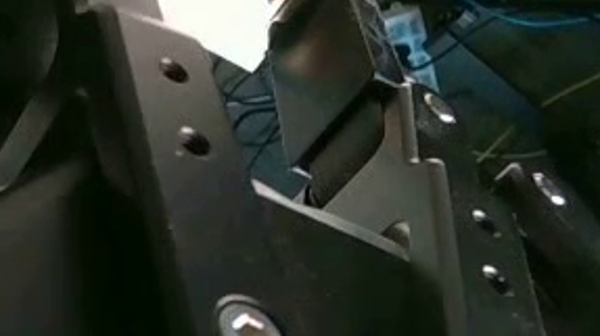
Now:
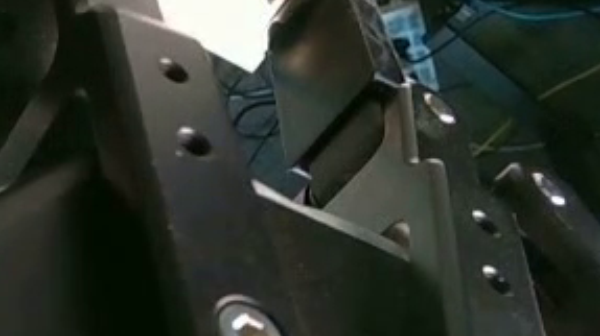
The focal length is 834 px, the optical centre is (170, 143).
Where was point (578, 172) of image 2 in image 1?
[580, 178]
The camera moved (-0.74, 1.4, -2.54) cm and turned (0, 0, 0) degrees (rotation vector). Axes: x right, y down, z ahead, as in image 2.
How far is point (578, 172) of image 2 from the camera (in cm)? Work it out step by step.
Match in image 1: (580, 178)
Lens distortion: small
With the camera's turn undone = (580, 178) rotated by (0, 0, 0) degrees = (580, 178)
Parallax in y = 178 - 172 = 6 px, too small to triangulate
Depth ≈ 157.5 cm
